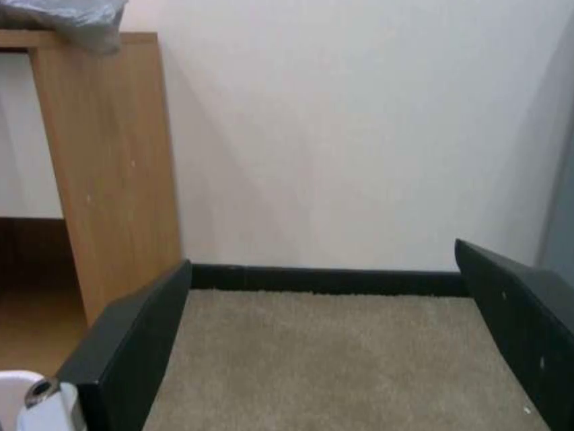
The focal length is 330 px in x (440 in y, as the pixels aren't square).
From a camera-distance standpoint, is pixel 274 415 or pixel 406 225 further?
pixel 406 225

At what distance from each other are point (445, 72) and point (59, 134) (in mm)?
675

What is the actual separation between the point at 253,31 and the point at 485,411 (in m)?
0.70

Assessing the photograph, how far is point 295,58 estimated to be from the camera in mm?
678

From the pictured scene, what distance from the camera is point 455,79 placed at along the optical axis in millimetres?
670

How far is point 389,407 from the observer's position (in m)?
0.58

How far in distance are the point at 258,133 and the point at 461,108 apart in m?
0.44

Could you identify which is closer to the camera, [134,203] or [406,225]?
[134,203]

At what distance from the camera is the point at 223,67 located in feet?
2.27

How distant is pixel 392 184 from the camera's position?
739 mm

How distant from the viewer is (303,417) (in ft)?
1.88

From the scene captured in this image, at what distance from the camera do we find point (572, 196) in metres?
0.62

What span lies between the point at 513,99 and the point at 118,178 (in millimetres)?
773

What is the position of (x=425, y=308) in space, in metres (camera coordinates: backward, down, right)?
(-0.783, 0.170, 0.340)

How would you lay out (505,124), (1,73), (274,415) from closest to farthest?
(1,73)
(274,415)
(505,124)

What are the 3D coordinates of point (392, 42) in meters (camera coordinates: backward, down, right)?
(-0.657, -0.261, 0.214)

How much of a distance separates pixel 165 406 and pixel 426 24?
2.433 feet

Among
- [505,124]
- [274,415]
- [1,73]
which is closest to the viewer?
[1,73]

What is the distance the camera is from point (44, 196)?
0.42m

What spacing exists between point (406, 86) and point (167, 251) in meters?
0.58

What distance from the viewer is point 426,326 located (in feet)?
2.42

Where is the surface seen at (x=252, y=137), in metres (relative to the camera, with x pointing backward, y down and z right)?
(-0.728, -0.129, -0.075)

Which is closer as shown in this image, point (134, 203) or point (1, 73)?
point (1, 73)
